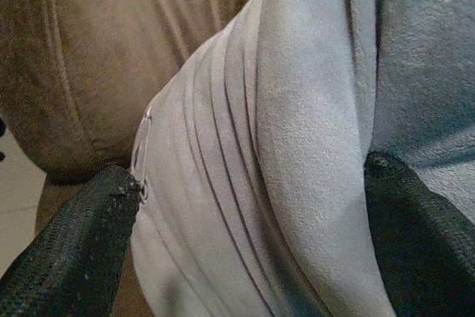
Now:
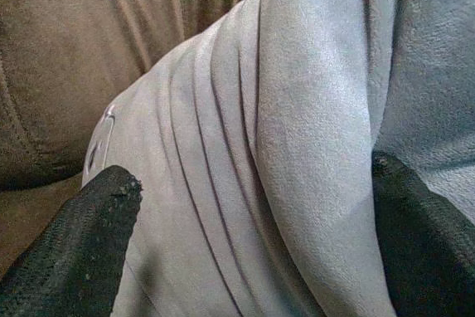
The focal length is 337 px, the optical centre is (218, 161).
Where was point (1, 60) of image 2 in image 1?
[64, 66]
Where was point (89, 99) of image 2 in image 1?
[138, 99]
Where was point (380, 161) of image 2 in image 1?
on the gripper
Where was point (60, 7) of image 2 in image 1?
[113, 16]
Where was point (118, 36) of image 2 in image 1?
[163, 39]
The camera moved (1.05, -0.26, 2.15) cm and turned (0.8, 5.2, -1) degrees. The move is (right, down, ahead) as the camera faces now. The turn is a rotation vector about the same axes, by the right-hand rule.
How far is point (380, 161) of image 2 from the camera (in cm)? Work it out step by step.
Same point in image 1: it moves with the camera, so can't triangulate
Depth ≈ 9.1 cm
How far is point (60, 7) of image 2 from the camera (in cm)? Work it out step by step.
Same point in image 1: (113, 16)
Lens distortion: small
With the camera's turn undone = (113, 16) rotated by (-0.8, -5.2, 1) degrees = (82, 15)
Parallax in x = 82 − 60 = 22 px
Pixels from centre = 82 − 218 = -136 px
Depth = (focal length × move right − pixels from centre × move ahead) ÷ parallax = (337 × 1.05 − (-136) × 2.15) ÷ 22 = (353.85 − (-292.4)) ÷ 22 = 646.25 ÷ 22 = 29.4 cm
